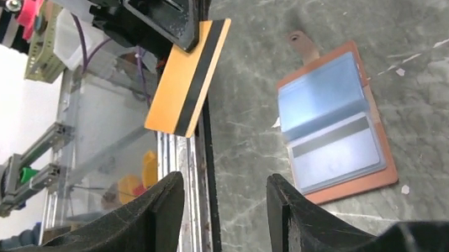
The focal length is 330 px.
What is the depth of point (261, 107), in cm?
42.3
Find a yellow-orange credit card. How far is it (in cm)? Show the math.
Pixel: (189, 71)
Edge pixels: (167, 133), (206, 21)
Size in pixels = √((206 - 167)² + (133 - 21)²) = 119 px
Real size ≈ 8.5 cm
Depth = focal length · real size / size in pixels = 330 · 8.5 / 119 = 23.6 cm
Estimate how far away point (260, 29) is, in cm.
46.4
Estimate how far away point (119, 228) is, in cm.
7.9
